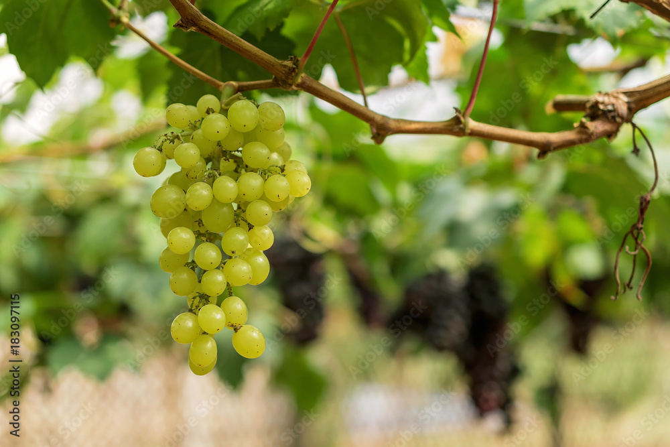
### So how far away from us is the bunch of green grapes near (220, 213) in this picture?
Maybe 404 millimetres.

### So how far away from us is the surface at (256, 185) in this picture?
Maybe 403 millimetres.

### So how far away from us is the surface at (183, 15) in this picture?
Maybe 392 millimetres.

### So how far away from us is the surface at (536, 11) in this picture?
Maybe 604 millimetres.

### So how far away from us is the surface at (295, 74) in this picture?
Maybe 407 millimetres.

